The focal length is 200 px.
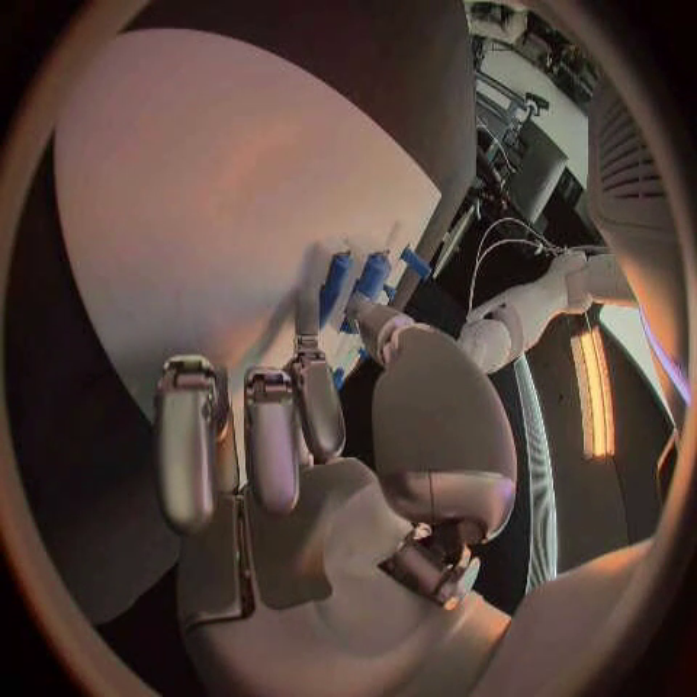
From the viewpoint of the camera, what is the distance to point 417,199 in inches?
7.31

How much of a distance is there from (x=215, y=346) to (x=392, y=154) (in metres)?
0.148

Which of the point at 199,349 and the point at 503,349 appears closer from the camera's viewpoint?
the point at 199,349

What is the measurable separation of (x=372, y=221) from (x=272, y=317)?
98mm

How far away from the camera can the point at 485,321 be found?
29.7 cm

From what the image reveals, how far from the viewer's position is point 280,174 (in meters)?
0.064

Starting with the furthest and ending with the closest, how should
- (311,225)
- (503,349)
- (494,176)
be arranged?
(494,176) → (503,349) → (311,225)

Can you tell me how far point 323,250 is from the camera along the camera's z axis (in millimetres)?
116

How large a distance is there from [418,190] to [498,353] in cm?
25.9

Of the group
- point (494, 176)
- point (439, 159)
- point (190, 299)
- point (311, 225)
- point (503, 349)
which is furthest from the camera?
point (494, 176)

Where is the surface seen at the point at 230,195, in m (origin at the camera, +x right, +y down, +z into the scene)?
(-0.040, -0.043, 0.053)

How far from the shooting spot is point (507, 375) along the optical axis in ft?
6.420

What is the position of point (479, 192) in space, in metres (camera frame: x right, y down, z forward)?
(0.513, -0.470, 0.537)

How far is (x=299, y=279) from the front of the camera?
0.378 ft

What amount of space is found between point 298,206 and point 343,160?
0.032 metres

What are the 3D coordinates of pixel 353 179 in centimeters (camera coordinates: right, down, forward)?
(0.6, -7.8, 9.7)

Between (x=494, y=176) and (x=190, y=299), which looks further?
(x=494, y=176)

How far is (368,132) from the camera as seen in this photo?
3.20 inches

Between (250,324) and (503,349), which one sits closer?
(250,324)

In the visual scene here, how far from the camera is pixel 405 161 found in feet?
0.410

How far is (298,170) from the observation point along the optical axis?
0.069 meters

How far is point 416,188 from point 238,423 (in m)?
0.245
